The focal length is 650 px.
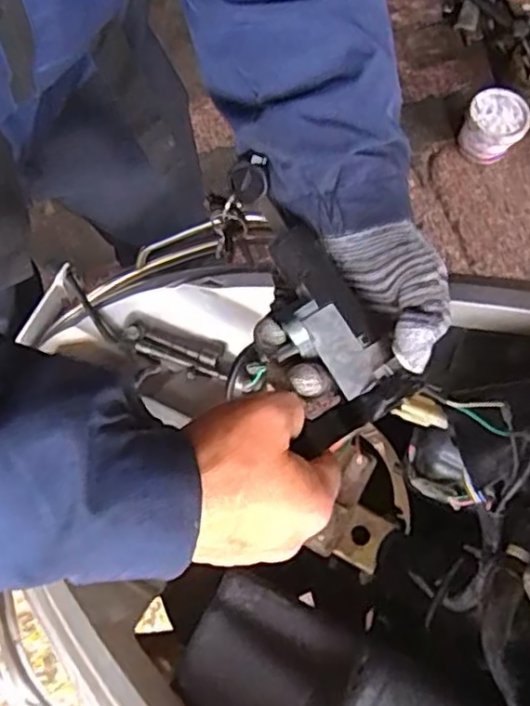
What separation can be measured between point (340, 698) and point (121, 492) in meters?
0.25

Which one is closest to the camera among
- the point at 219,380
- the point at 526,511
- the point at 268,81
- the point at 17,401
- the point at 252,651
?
the point at 17,401

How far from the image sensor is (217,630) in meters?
0.48

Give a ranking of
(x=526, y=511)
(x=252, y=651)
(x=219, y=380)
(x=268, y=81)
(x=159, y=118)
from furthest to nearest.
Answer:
(x=219, y=380), (x=159, y=118), (x=252, y=651), (x=526, y=511), (x=268, y=81)

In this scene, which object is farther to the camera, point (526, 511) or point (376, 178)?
point (526, 511)

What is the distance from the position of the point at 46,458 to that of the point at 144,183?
0.51m

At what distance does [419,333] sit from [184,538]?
16.6cm

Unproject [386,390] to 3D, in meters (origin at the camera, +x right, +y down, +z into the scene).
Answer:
(0.065, 0.019, 0.359)

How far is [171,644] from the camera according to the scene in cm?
61.2

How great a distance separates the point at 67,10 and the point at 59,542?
0.20 metres

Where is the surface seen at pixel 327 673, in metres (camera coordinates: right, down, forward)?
(0.039, 0.202, 0.444)

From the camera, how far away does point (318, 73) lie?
34.2 cm

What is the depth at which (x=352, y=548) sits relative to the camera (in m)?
0.51

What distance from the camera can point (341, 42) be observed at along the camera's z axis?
13.09 inches

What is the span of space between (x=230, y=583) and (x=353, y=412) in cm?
19.6

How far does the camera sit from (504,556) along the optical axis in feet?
1.32

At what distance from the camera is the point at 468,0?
1.46 metres

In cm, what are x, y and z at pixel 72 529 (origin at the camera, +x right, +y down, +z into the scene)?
(-7.6, 6.9, 26.4)

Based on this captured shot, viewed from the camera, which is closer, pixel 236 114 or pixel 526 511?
pixel 236 114

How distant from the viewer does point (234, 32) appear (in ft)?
1.11

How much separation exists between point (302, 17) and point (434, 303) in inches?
6.67

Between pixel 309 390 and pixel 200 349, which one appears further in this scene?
pixel 200 349

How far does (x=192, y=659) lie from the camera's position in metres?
0.48
